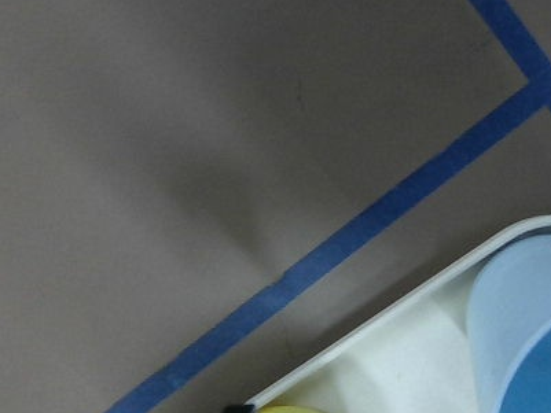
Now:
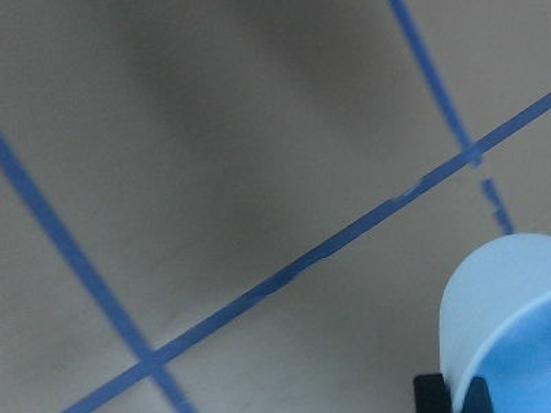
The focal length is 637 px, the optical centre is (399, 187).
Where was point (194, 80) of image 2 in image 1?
out of view
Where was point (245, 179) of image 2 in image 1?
out of view
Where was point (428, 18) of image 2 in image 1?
out of view
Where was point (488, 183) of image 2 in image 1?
out of view
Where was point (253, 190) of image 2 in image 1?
out of view
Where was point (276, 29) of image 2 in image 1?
out of view
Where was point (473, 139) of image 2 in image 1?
out of view
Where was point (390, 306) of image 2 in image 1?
out of view
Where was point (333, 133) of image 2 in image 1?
out of view
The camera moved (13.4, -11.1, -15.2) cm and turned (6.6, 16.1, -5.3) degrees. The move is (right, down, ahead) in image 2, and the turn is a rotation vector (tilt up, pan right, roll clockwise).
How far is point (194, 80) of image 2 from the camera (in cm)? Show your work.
Match in image 1: out of view, so can't triangulate
Depth by eye ≈ 37.4 cm
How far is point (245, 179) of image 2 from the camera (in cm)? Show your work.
Match in image 1: out of view, so can't triangulate
Depth by eye ≈ 39.0 cm
